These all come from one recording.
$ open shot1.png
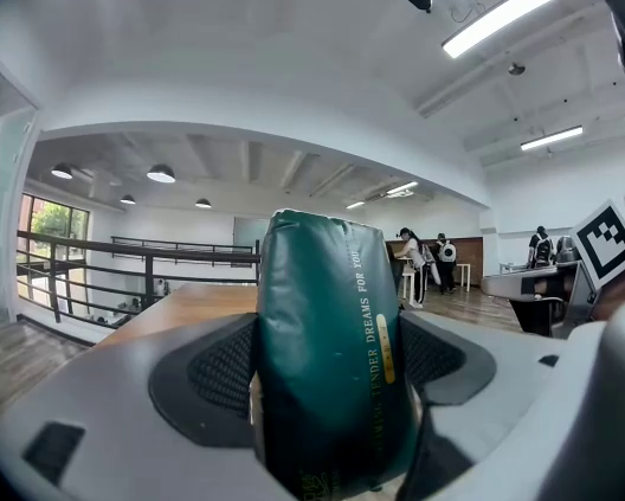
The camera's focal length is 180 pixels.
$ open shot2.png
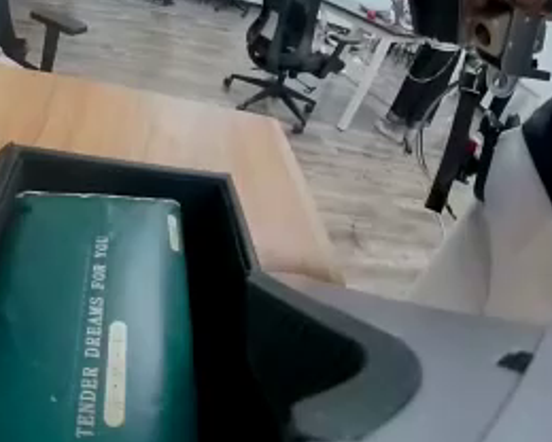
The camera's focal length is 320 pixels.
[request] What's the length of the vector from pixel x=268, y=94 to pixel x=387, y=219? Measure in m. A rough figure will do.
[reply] 1.1 m
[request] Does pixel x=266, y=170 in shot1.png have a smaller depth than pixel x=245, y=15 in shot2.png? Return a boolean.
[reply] False
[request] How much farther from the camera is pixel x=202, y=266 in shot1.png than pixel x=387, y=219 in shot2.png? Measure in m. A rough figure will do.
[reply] 3.6 m
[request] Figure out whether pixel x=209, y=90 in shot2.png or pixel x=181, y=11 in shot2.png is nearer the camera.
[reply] Pixel x=209, y=90 in shot2.png
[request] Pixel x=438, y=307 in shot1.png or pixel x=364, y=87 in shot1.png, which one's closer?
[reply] Pixel x=364, y=87 in shot1.png
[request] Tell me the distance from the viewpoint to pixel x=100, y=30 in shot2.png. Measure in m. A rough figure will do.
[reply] 2.2 m
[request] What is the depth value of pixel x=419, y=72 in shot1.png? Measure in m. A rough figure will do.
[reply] 1.6 m
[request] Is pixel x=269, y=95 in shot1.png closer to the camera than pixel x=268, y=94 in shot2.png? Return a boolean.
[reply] True
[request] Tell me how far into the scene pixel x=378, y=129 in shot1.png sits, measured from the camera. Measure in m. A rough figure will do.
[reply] 1.9 m
